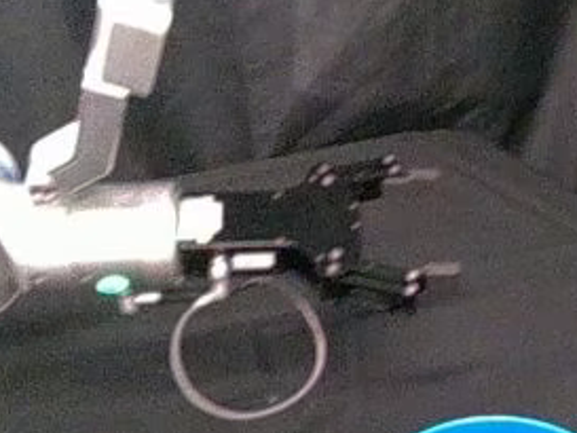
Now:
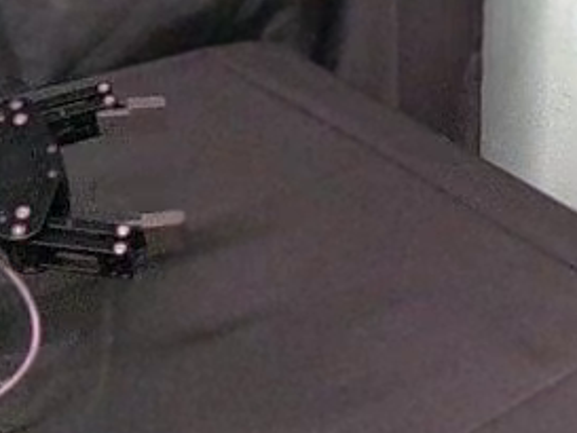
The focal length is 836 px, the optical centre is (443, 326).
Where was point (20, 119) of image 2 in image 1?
[327, 180]
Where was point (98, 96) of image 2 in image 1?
[382, 166]
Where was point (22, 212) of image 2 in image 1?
[334, 253]
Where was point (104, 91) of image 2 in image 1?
[388, 163]
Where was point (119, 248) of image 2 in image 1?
[409, 290]
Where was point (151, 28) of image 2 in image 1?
[366, 113]
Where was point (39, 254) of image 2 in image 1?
[340, 290]
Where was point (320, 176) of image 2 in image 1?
[522, 249]
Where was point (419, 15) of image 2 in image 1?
out of view
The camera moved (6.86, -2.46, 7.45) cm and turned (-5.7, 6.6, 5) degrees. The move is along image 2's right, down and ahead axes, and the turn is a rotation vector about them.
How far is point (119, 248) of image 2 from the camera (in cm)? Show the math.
Same point in image 1: (409, 290)
Lens distortion: small
Corrected for the turn = (409, 290) rotated by (5.7, -6.6, -5) degrees = (304, 213)
Shift in x = 304 - 119 = 185 px
Pixels from centre = 304 - 443 = -139 px
Depth = (focal length * move right - pixels from centre * move ahead) / shift = (836 * 6.86 - (-139) * 7.45) / 185 = (5734.96 - (-1035.55)) / 185 = 6770.51 / 185 = 36.6 cm
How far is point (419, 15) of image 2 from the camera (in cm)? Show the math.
Same point in image 1: out of view, so can't triangulate
Depth by eye ~ 82.9 cm
